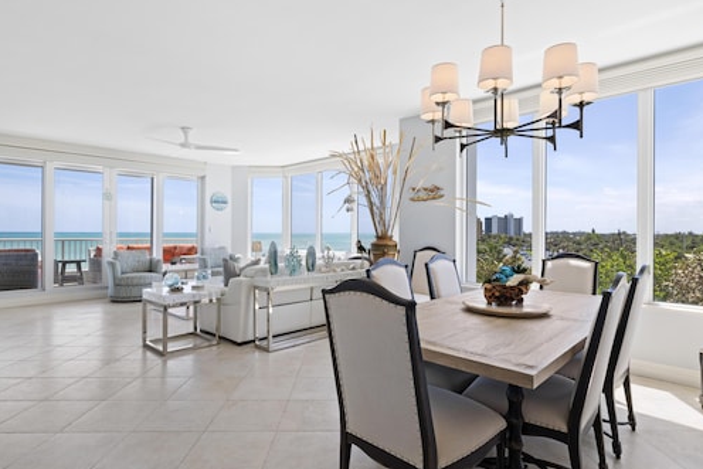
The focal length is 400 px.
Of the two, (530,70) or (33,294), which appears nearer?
(530,70)

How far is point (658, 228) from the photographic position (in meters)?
3.35

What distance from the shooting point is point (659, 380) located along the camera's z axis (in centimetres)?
309

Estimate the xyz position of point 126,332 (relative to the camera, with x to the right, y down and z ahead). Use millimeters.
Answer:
(-2531, 1106, 4547)

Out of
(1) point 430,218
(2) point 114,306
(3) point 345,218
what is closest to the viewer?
(1) point 430,218

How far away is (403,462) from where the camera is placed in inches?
53.3

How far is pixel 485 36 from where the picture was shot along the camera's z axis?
287 centimetres

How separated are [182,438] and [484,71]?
2.57m

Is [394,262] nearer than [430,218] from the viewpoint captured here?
Yes

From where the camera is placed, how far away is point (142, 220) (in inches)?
295

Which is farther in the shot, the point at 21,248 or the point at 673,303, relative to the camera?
the point at 21,248

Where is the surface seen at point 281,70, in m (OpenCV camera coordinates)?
(-0.62, -1.46, 3.56)

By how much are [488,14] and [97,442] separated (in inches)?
136

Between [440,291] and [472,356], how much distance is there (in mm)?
1484

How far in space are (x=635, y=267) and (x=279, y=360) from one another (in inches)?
129

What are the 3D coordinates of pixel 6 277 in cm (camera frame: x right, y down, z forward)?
(-522, 65, 615)

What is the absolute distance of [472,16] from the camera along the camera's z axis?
8.54 ft

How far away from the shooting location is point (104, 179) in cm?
696

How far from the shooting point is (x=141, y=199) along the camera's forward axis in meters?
7.46

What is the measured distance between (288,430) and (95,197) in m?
6.35

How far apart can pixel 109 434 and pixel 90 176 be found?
5946 millimetres

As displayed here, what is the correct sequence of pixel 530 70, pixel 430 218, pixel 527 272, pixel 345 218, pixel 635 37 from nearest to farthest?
pixel 527 272 → pixel 635 37 → pixel 530 70 → pixel 430 218 → pixel 345 218

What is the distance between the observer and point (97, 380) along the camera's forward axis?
3.09 metres
